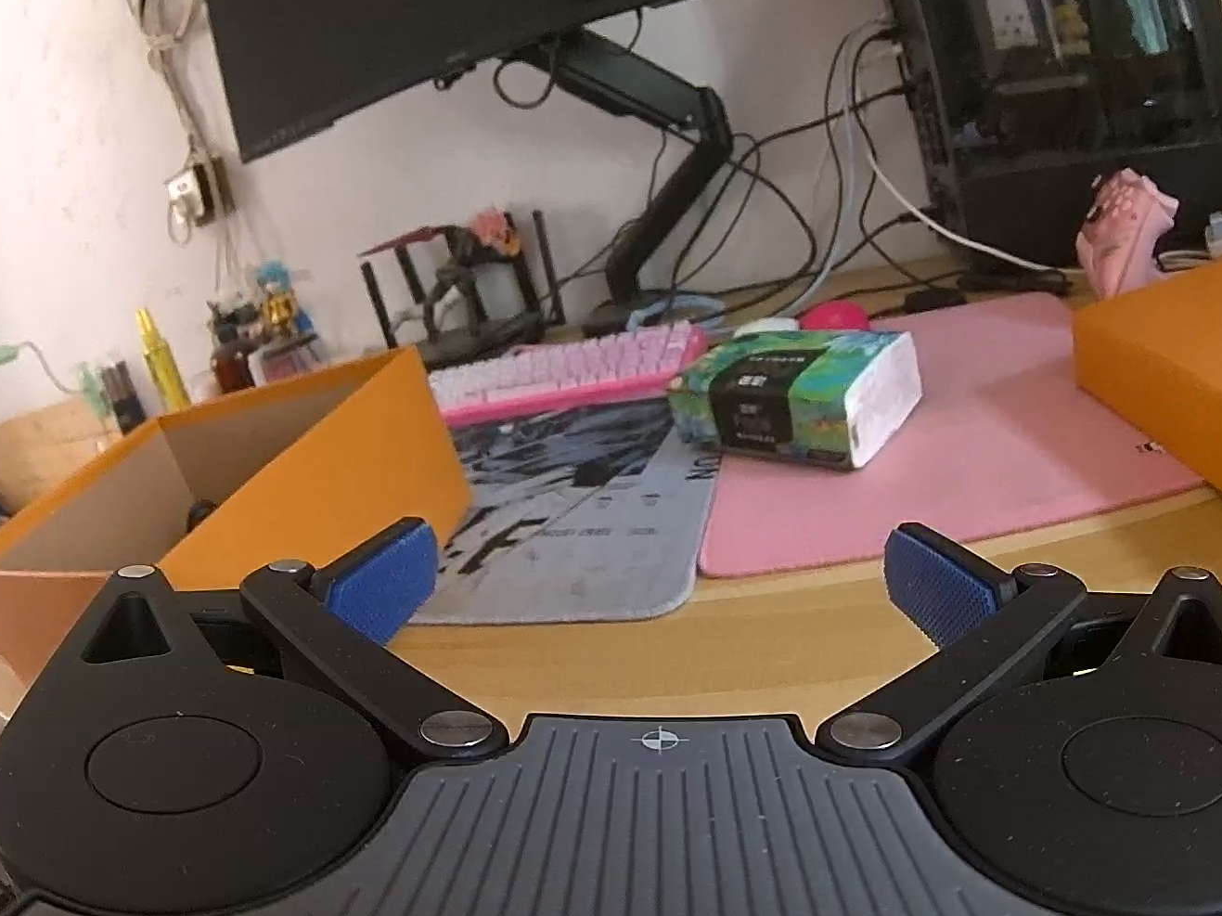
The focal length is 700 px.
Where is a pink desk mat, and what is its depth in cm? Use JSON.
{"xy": [958, 462], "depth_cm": 34.9}
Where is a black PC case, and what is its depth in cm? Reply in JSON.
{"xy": [1059, 52], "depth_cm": 55.2}
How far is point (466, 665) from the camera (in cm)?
29.6
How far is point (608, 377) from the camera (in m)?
0.595
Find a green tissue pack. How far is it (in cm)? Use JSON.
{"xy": [800, 406], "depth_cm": 37.5}
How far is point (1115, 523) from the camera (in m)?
0.260
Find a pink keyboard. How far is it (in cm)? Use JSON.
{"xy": [569, 369], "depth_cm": 62.9}
